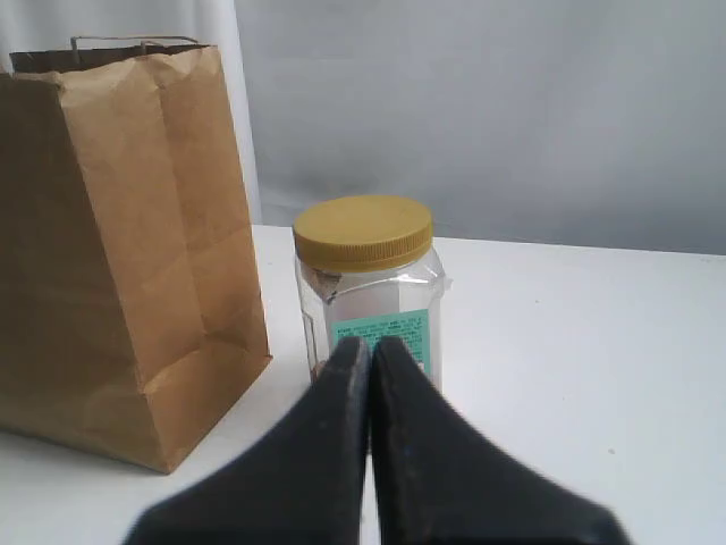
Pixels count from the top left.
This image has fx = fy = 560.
Input: State the position of the jar relative to the fingertips of the gripper as x, y, z values in centimeters, with the camera axes being x right, y down, z forward.
Output: (0.1, -1.6, 22.3)
